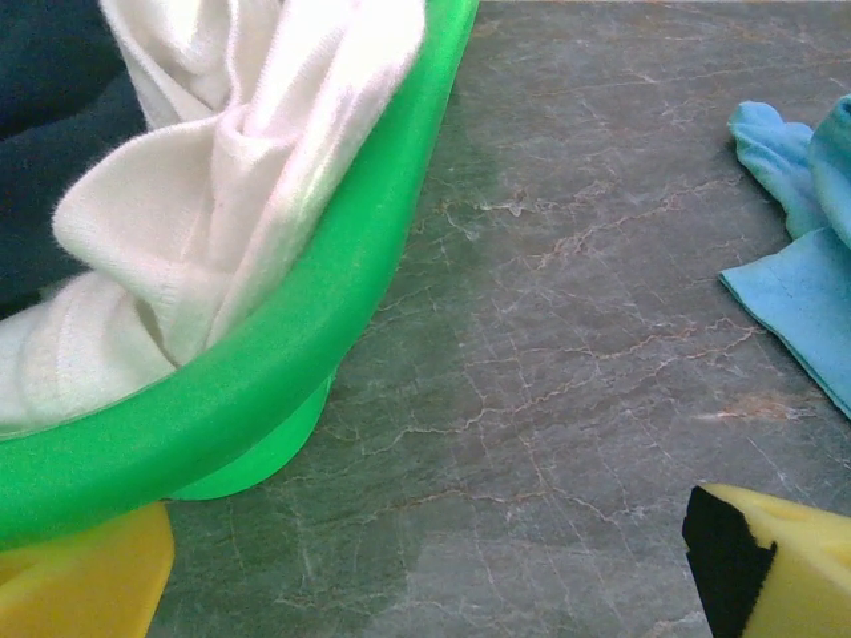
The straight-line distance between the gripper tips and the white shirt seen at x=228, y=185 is 0.065 m.
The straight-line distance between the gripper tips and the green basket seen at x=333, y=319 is 0.040 m.
